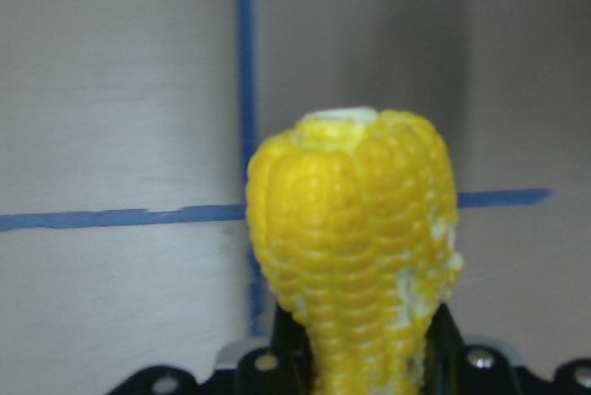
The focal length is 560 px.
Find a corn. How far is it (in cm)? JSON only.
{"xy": [353, 215], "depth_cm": 11.9}
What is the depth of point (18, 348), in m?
0.351
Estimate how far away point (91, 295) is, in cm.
34.7
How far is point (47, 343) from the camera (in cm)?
35.1
